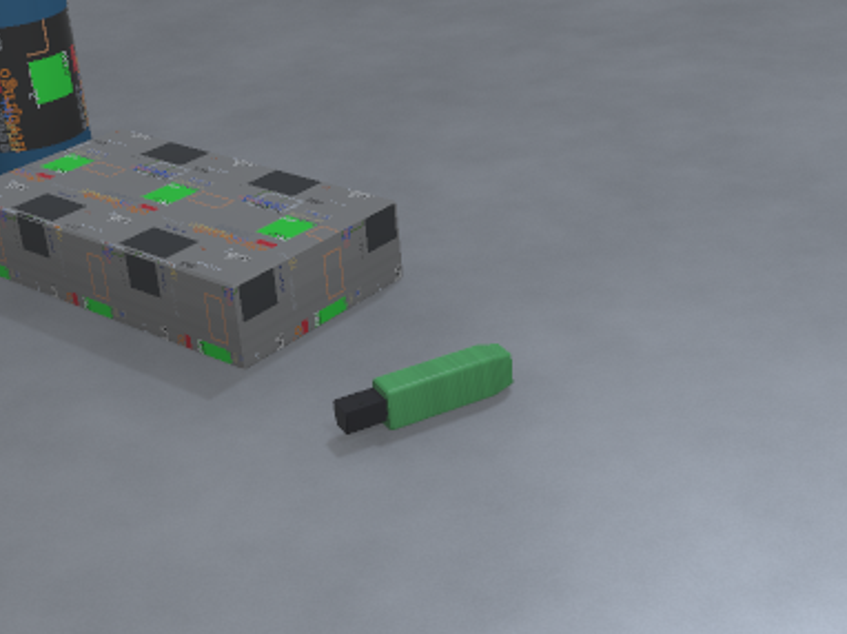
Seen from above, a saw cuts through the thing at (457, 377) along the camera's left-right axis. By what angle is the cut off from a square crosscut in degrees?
65
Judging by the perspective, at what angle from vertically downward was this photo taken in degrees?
62
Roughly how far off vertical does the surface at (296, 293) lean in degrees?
0
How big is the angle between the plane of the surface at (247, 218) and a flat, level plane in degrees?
0
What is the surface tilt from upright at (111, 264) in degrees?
0
